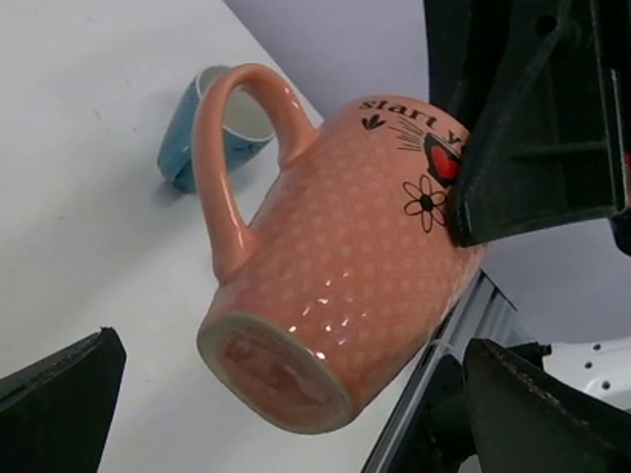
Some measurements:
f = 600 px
Let me know the length of the mug.
Options: 9.1 centimetres | 4.4 centimetres | 2.1 centimetres
9.1 centimetres
Measure the blue cup at (179, 142) to the mug at (340, 275), straight line.
Options: 14.4 centimetres | 65.9 centimetres | 39.7 centimetres | 23.9 centimetres
39.7 centimetres
Give me the width of the mug, please.
Options: 3.2 centimetres | 6.5 centimetres
6.5 centimetres
Which is closer to where the photo was taken from, the blue cup or the mug?
Options: the blue cup | the mug
the mug
